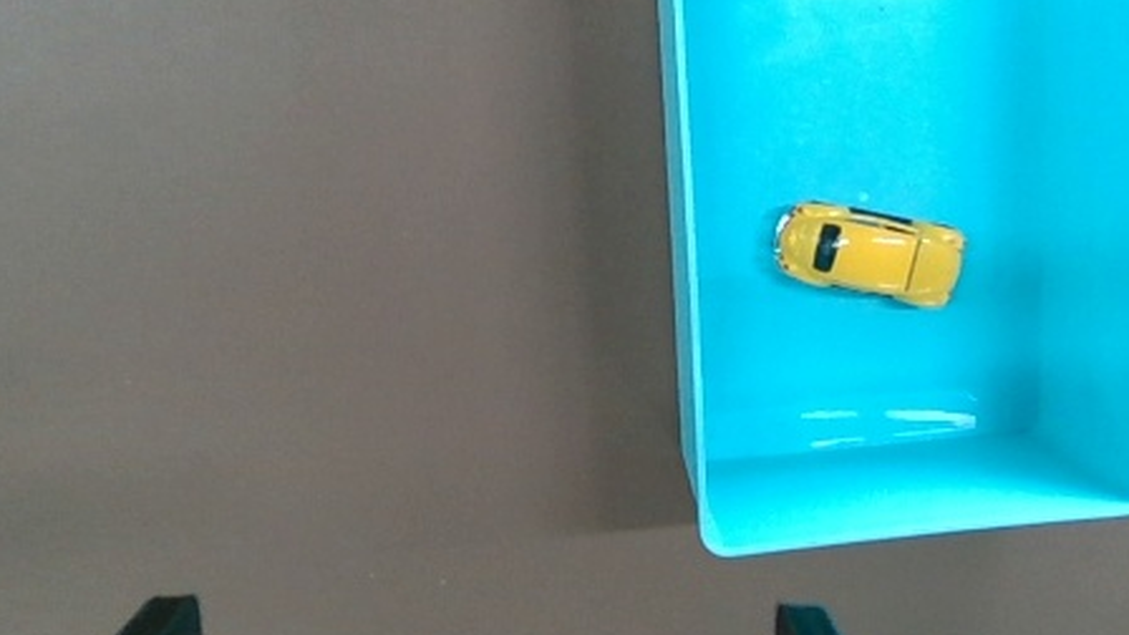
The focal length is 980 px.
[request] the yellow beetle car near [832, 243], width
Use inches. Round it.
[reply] 2 inches
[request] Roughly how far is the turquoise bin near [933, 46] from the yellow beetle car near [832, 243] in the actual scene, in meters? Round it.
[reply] 0.13 meters
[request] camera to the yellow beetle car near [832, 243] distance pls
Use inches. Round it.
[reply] 21 inches
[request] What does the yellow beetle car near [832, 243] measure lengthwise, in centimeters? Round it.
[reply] 10 centimeters
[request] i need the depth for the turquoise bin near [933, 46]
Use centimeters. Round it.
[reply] 55 centimeters
